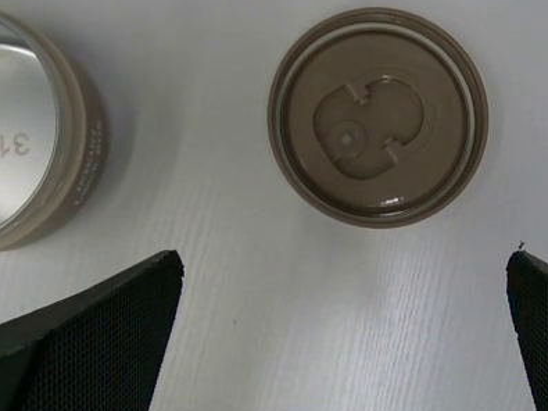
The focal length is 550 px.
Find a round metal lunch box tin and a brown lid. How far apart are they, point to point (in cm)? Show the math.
Round metal lunch box tin: at (7, 118), depth ≈ 28.1 cm
Brown lid: at (376, 114), depth ≈ 29.1 cm
Gap across the image ≈ 19.3 cm
Depth gap = 29.1 - 28.1 = 1.0 cm
Total distance = √(gap across the image² + depth gap²) = √(19.3² + 1.0²) = 19.3 cm
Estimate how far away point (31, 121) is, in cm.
28.1
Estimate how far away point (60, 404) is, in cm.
8.8
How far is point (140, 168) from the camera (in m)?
0.29
